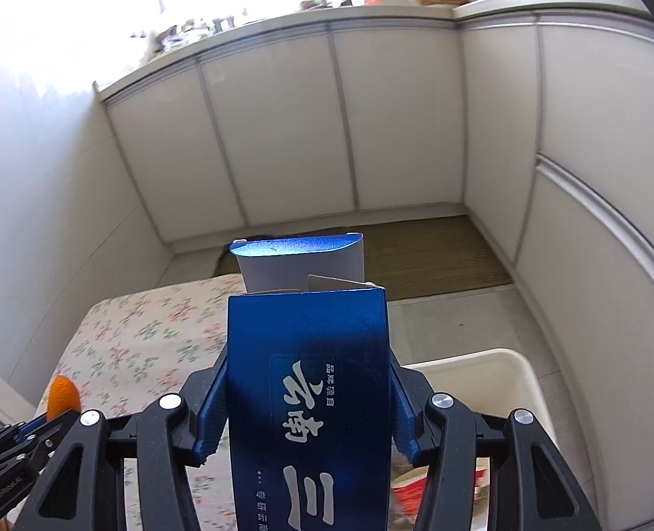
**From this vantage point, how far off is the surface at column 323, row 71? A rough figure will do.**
0.72 metres

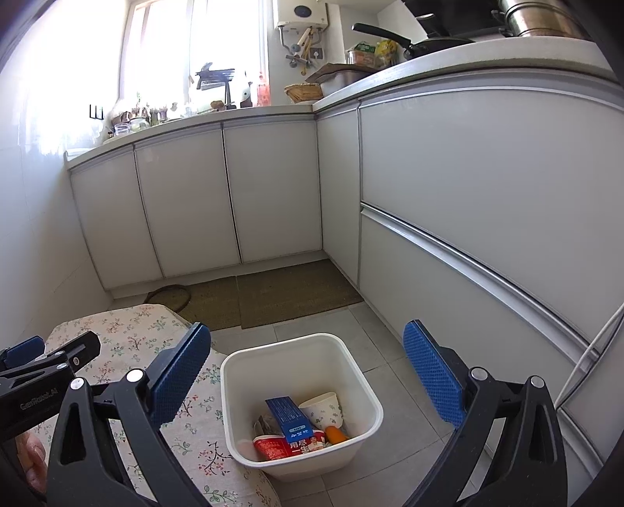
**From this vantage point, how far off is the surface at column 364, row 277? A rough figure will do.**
0.81 metres

